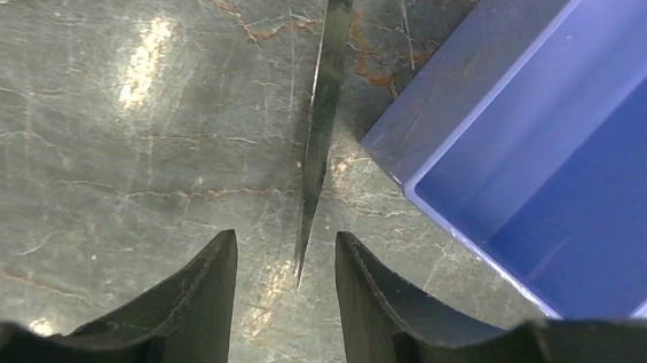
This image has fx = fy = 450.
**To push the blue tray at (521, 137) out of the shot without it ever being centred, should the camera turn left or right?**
Left

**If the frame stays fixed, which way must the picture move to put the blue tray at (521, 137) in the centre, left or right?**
Left

